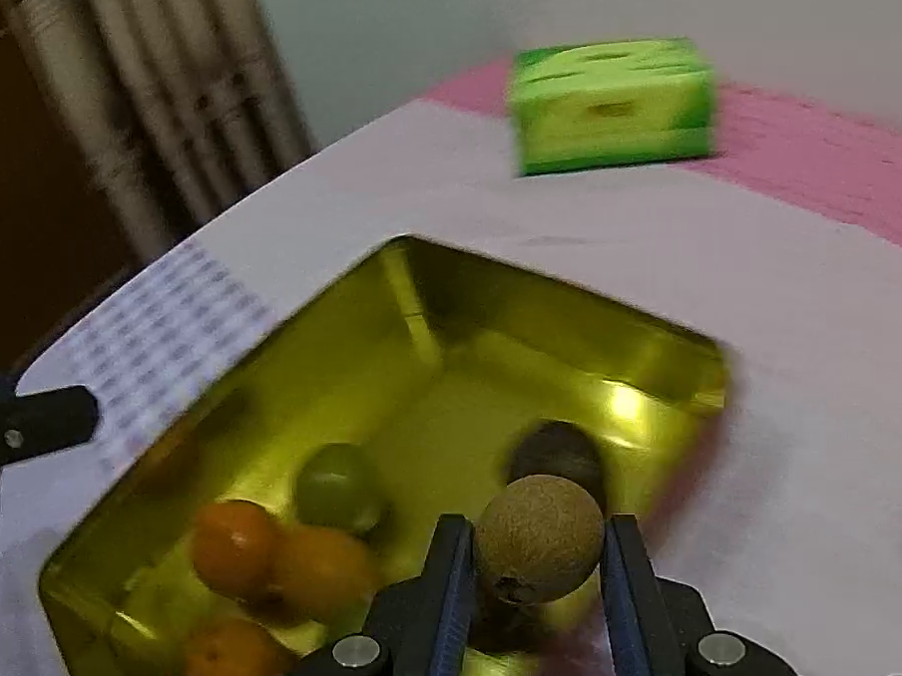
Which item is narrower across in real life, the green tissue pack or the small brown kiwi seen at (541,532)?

the small brown kiwi

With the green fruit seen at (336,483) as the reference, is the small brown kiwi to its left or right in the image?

right

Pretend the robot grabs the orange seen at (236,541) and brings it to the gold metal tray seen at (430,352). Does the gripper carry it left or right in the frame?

right

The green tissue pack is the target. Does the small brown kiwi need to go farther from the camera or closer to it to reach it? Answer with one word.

farther

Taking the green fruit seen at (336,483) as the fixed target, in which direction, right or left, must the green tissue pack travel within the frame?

left

